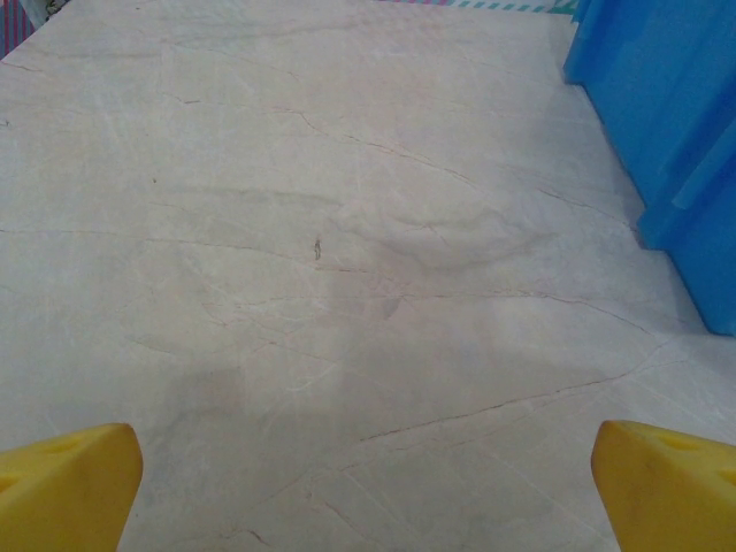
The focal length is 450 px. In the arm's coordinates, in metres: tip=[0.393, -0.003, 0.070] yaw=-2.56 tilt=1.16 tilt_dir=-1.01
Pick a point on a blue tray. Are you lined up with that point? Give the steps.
Blue tray: pixel (679, 138)
Where the gripper would land if it went straight down: (356, 510)
Error right in the picture ≈ 0.125 m
Error up in the picture ≈ 0.123 m
Picture right, in the arm's axes = (cos(yaw), sin(yaw)) = (cos(-2.56), sin(-2.56)) = (-0.836, -0.549)
Picture up, in the arm's axes = (-sin(yaw), cos(yaw)) = (0.549, -0.836)
Move = error right · picture right + error up · picture up = 0.125 · (-0.836, -0.549) + 0.123 · (0.549, -0.836) = (-0.037, -0.171) m
Target = tip + move = (0.393, -0.003) + (-0.037, -0.171) = (0.356, -0.174) m
Length of the move = √((-0.037)² + (-0.171)²) = 0.175 m
Lined up (within 0.02 m)? 0.175 ≥ 0.02, so no
